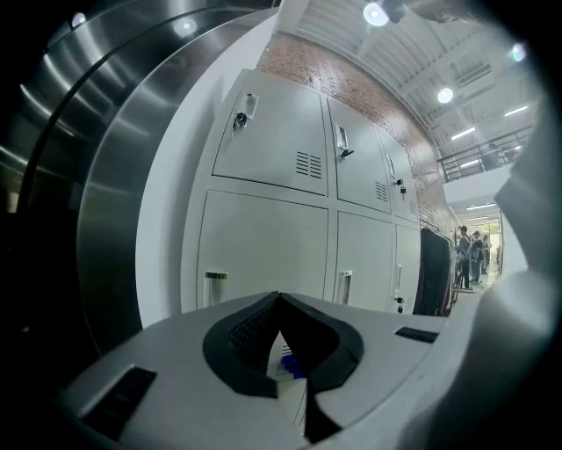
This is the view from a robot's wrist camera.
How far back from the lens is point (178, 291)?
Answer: About 19.7 centimetres
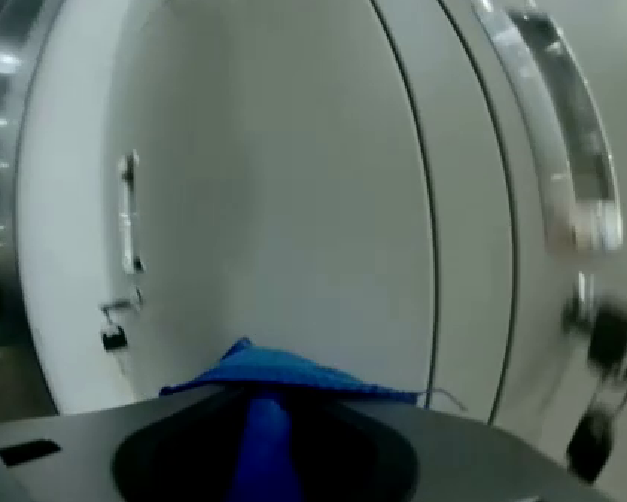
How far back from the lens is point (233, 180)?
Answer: About 11.0 centimetres
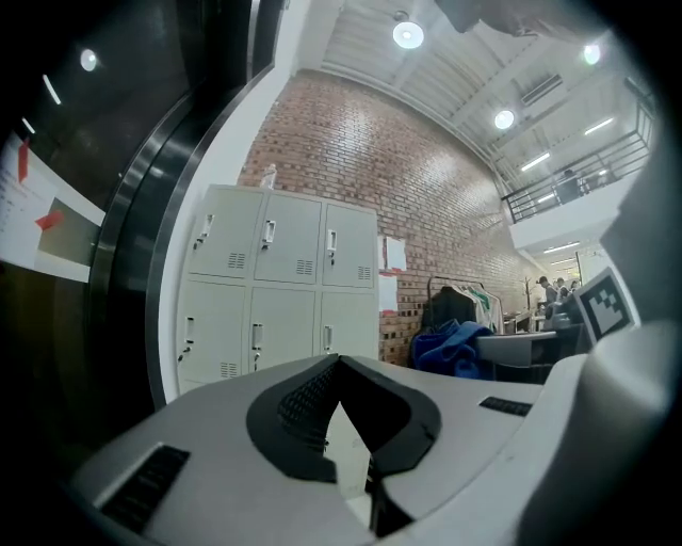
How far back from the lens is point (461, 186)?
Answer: About 214.0 centimetres
